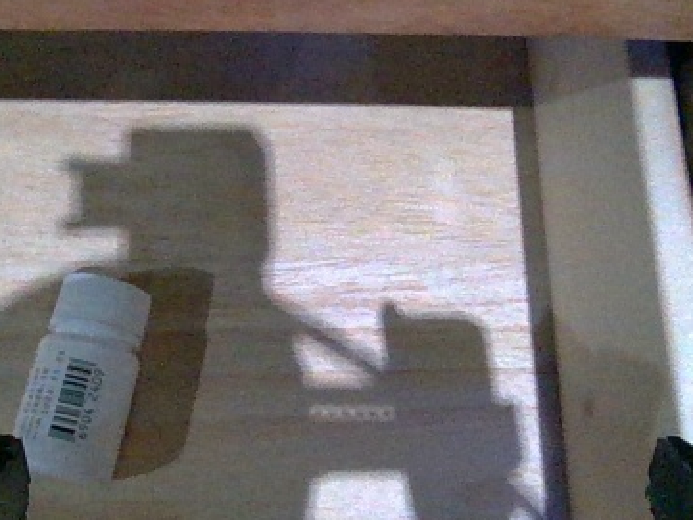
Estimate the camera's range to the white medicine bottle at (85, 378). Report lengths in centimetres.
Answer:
20.4 centimetres
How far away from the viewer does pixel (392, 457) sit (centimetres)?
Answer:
23.0 centimetres
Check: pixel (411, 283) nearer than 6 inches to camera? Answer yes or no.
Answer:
no
